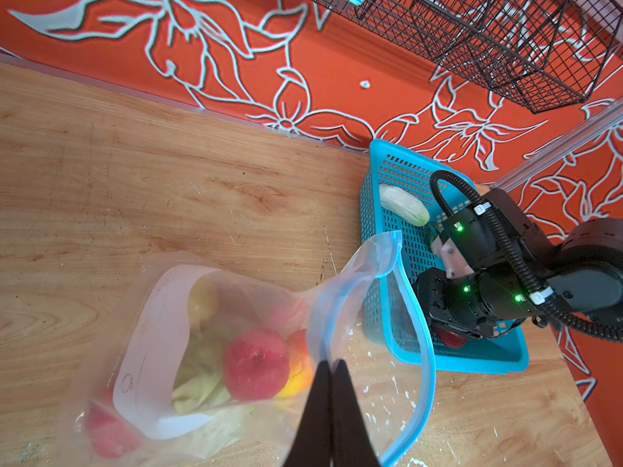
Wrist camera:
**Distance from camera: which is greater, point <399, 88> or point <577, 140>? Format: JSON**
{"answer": "point <577, 140>"}

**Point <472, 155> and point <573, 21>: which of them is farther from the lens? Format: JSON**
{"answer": "point <472, 155>"}

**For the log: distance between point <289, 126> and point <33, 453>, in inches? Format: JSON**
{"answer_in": 21.3}

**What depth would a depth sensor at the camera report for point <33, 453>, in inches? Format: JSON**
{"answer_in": 10.2}

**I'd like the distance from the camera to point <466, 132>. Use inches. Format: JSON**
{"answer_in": 23.8}

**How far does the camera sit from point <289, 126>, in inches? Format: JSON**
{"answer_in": 22.2}

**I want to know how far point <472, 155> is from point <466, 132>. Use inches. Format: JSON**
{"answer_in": 4.0}

